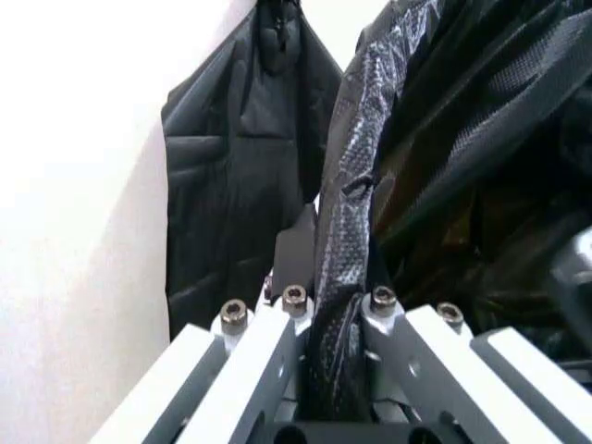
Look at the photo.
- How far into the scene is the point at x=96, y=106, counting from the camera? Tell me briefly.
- 31.9 centimeters, roughly.
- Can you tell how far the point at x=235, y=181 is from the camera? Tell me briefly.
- Around 36.9 centimeters.
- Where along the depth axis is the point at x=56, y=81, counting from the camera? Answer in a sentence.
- I'd say 30.2 centimeters.
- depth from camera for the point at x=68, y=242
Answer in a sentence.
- The depth is 32.6 centimeters.
